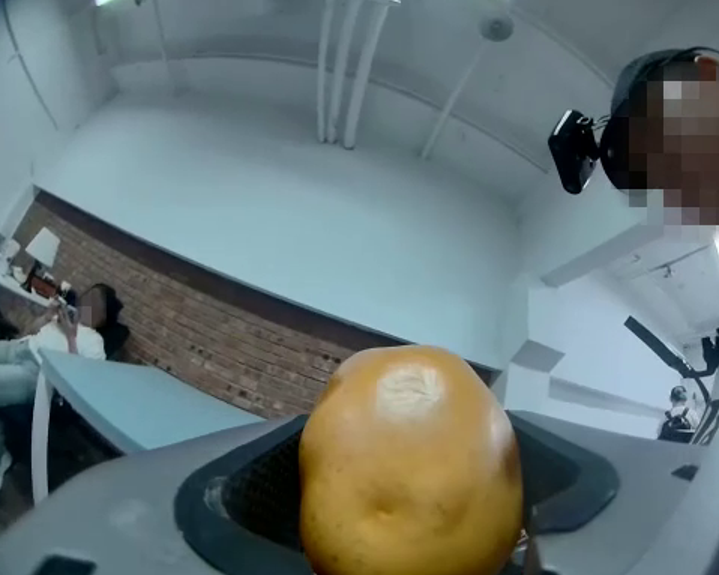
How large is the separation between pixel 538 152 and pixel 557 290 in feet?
4.30

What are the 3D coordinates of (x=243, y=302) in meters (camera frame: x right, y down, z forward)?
(-0.721, 0.085, 1.382)

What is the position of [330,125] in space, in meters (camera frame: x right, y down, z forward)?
(-0.272, -1.303, 1.664)

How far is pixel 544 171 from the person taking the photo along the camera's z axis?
1484 millimetres

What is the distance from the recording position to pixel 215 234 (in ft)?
4.52

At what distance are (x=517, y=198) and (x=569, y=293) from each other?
3.500ft

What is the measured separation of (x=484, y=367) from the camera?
1.31 m

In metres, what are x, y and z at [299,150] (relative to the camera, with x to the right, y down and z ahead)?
(-0.513, -1.100, 1.727)

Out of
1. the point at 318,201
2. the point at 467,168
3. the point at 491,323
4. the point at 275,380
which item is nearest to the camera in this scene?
the point at 275,380

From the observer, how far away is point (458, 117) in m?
1.49

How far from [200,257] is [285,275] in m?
0.56

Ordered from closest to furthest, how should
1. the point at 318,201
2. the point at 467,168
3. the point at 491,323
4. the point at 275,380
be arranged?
the point at 275,380
the point at 491,323
the point at 318,201
the point at 467,168

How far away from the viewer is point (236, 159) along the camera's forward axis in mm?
1624

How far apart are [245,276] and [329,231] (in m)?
0.58

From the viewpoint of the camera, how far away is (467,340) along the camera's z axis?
4.341 feet

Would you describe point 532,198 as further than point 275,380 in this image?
Yes

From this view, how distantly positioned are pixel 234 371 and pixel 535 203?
103.57 inches

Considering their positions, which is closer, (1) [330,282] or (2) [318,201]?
(1) [330,282]

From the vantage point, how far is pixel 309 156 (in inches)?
67.63

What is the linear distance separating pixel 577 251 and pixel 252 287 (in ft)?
6.69

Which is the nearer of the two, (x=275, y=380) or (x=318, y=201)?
(x=275, y=380)

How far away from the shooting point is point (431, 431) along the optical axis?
58 mm

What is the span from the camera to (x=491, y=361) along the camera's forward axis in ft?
4.21
